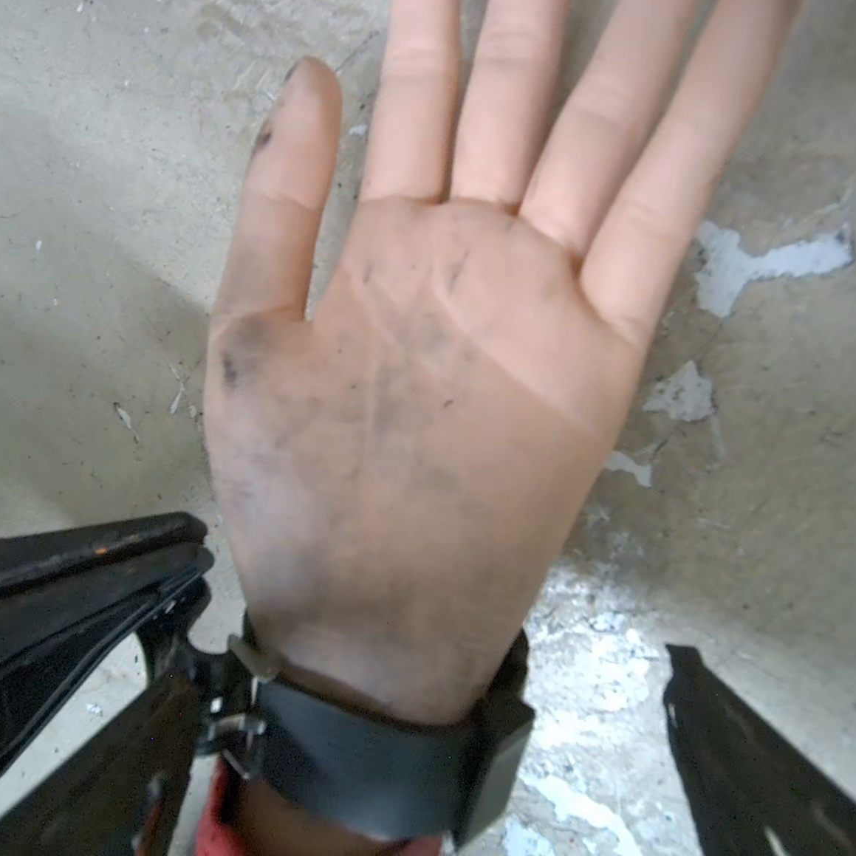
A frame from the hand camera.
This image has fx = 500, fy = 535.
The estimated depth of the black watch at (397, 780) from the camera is 0.09 metres.
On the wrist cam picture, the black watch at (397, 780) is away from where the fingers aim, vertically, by 0.01 metres down.
